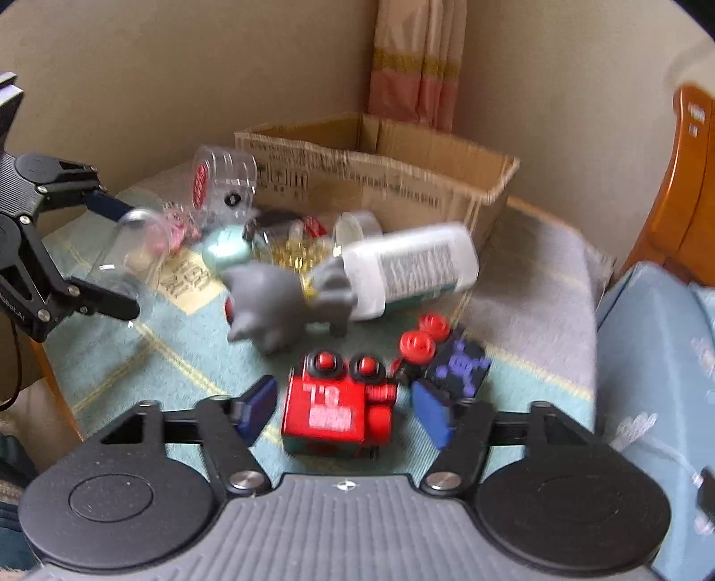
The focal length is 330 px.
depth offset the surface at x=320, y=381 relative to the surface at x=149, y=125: -239 mm
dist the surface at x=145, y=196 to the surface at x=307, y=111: 488 mm
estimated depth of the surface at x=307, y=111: 676 mm
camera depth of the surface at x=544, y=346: 222 mm
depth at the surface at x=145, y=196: 341 mm
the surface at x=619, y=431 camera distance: 432 mm
